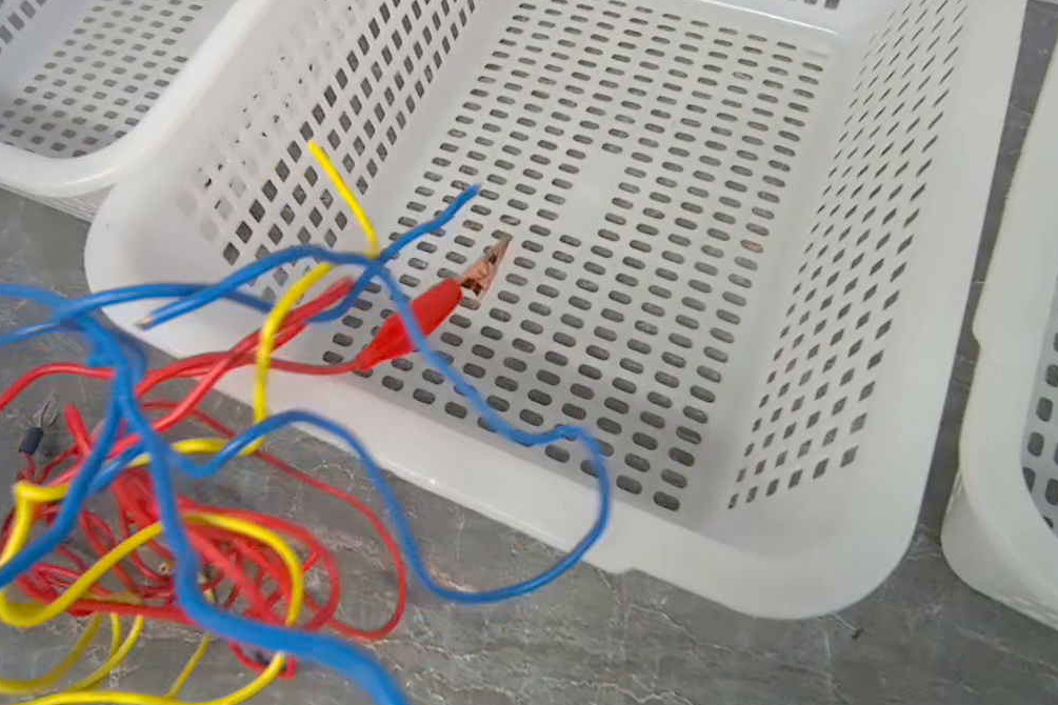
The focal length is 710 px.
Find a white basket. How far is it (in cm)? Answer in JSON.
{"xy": [657, 0], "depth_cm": 39.6}
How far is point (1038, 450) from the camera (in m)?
0.282
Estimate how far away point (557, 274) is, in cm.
33.4
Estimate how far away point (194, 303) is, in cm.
23.0
